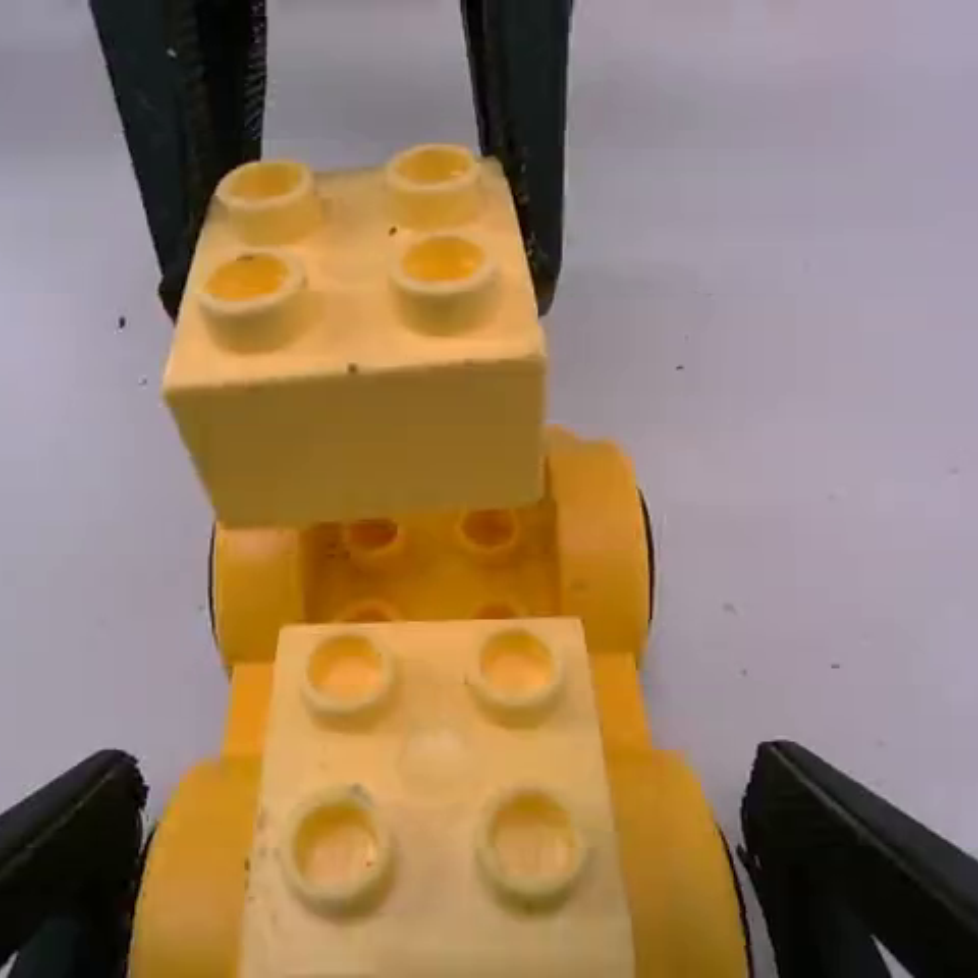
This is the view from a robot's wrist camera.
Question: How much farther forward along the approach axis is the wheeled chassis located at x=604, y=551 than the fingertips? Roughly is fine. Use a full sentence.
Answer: The fingertips would draw level with the wheeled chassis located at x=604, y=551 after a forward move of 2 centimeters.

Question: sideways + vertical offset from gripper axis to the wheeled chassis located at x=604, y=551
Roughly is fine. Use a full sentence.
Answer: Lining up the fingers on the wheeled chassis located at x=604, y=551 means moving them 2 centimeters right and 2 centimeters up.

